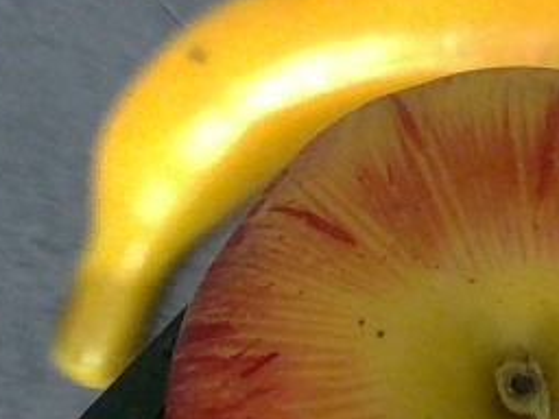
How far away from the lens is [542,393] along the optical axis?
2.53 inches

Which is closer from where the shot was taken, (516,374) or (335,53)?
(516,374)

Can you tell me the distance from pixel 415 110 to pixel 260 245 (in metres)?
0.02

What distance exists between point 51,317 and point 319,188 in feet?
0.50

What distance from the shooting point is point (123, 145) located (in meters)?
0.19

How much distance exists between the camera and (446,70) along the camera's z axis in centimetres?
17.3

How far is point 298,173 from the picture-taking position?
0.08m

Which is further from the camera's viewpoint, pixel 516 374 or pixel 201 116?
pixel 201 116

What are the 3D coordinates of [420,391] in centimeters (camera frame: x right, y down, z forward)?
(1.1, 1.4, 6.6)

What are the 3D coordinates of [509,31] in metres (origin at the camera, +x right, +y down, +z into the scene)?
(0.046, -0.035, 0.167)

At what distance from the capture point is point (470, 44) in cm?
17.0

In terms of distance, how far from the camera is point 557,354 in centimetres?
6.6

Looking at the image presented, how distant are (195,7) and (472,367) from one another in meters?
0.19

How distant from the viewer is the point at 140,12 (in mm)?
241

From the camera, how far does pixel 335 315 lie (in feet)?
0.22

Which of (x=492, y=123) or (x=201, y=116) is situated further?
(x=201, y=116)

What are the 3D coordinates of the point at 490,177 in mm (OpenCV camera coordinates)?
(17, -2, 68)

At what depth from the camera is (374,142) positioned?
0.07 meters
